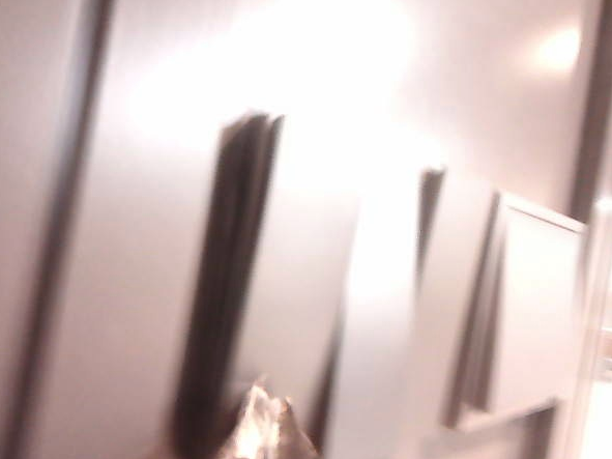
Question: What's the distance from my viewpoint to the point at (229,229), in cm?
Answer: Approximately 10.2 cm.

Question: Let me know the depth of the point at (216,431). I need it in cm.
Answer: Depth: 9.8 cm.

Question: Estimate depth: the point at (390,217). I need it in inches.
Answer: Around 4.8 in.

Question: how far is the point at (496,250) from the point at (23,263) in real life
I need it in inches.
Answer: It's about 5.6 in.

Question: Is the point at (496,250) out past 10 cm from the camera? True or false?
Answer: true

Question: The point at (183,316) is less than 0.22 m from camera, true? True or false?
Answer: true

